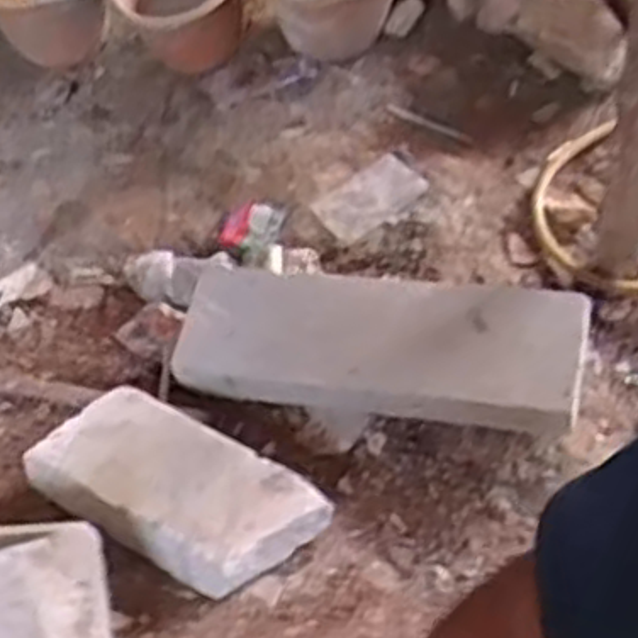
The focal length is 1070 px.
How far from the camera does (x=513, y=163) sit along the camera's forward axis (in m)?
1.854

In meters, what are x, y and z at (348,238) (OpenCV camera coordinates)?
(0.049, -0.132, 1.812)

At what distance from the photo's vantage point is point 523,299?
1.529m

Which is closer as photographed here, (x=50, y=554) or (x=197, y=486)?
(x=50, y=554)

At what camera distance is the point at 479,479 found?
4.978 ft

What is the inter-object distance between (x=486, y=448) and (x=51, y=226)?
2.833 ft

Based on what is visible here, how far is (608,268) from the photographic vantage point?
66.61 inches

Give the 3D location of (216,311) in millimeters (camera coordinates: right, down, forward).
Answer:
(-151, -10, 1576)

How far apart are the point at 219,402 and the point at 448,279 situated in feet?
1.357

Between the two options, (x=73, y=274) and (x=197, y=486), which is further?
(x=73, y=274)

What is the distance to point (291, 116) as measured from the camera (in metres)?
2.014

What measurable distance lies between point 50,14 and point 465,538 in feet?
3.966

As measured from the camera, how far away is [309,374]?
1.516 m

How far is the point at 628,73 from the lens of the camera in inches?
59.88

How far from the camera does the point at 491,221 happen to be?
1.772 metres

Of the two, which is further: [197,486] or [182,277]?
[182,277]

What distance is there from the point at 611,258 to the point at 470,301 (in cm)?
28.7

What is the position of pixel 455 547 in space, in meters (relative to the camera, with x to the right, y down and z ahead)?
(0.190, 0.317, 1.463)

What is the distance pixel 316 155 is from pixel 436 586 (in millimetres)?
854

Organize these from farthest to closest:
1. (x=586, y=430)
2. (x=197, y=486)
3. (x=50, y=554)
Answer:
(x=586, y=430) > (x=197, y=486) > (x=50, y=554)

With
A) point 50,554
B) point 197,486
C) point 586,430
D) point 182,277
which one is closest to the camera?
point 50,554

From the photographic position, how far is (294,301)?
5.040 feet

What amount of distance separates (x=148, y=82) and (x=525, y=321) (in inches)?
36.77
